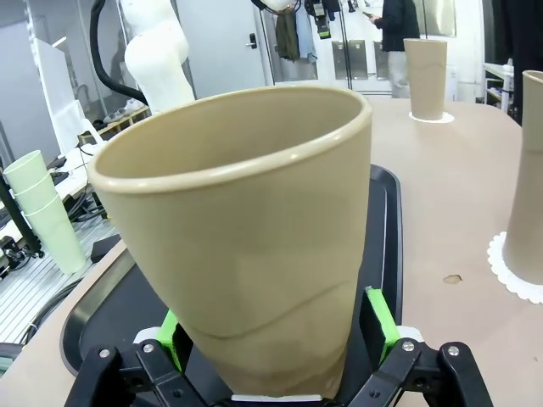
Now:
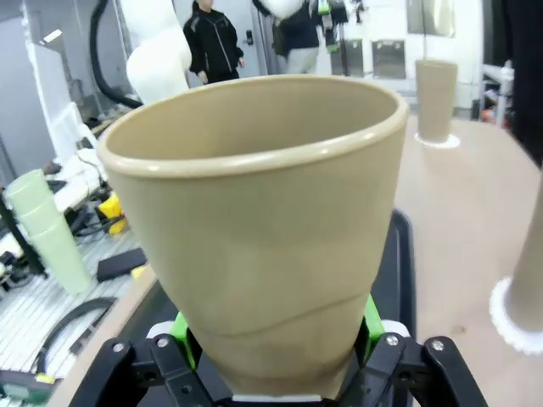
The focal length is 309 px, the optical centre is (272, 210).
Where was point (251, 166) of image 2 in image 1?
moved
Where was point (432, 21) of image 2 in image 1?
[434, 21]
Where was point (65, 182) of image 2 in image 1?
[67, 174]
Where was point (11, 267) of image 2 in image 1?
[9, 250]
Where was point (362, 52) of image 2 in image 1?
[365, 53]
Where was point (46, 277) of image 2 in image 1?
[40, 256]
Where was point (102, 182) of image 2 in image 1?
hidden
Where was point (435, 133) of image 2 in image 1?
[429, 111]
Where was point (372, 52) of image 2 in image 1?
[375, 53]
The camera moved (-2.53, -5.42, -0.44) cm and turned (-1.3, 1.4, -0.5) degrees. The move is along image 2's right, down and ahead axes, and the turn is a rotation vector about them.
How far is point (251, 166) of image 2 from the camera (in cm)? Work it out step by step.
Same point in image 1: it moved, so can't triangulate
Depth by eye: about 5.1 cm
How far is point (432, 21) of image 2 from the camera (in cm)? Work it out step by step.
Same point in image 1: (434, 21)
Lens distortion: too large to triangulate
Depth by eye: about 285.1 cm
